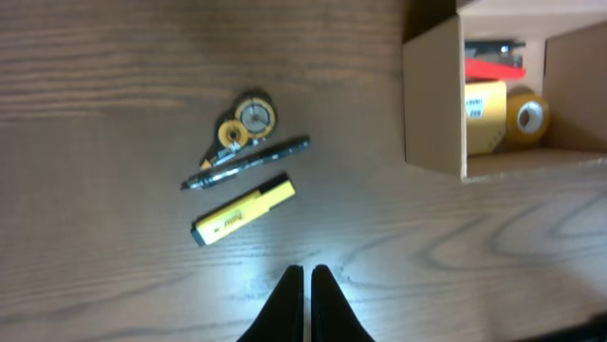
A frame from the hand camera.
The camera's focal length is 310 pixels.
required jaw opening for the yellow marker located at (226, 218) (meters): 0.027
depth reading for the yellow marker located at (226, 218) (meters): 0.320
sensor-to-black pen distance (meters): 0.316
